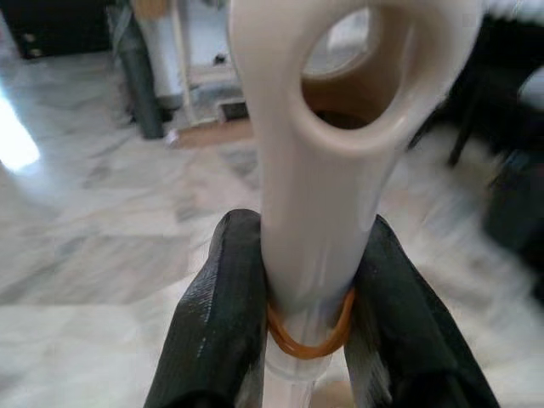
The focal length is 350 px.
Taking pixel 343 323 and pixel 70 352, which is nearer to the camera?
pixel 343 323

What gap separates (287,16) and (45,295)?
1223mm

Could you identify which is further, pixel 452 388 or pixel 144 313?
pixel 144 313

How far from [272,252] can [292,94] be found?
1.23 inches

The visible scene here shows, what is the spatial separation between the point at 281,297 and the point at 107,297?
110.0cm

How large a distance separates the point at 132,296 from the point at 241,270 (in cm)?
107.2

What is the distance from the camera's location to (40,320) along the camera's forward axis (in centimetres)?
96.7

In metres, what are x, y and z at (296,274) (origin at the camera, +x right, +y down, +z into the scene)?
(0.004, 0.014, 0.066)

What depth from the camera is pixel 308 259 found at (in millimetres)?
63

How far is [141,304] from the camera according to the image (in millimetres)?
998

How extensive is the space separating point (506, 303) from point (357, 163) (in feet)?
3.818

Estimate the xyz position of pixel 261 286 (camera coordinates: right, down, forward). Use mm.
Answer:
(-3, 16, 66)

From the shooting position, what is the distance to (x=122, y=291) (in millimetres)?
1031

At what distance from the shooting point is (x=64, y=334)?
3.073ft

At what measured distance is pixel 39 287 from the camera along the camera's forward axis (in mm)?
1044

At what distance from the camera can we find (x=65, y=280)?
3.486 ft

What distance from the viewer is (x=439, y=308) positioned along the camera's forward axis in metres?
0.065

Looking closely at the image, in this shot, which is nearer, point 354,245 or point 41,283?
point 354,245

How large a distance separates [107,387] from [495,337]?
1.008 metres

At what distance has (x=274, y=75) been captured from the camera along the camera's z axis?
0.068m

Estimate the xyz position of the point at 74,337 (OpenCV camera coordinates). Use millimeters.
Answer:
(-547, 364, 931)
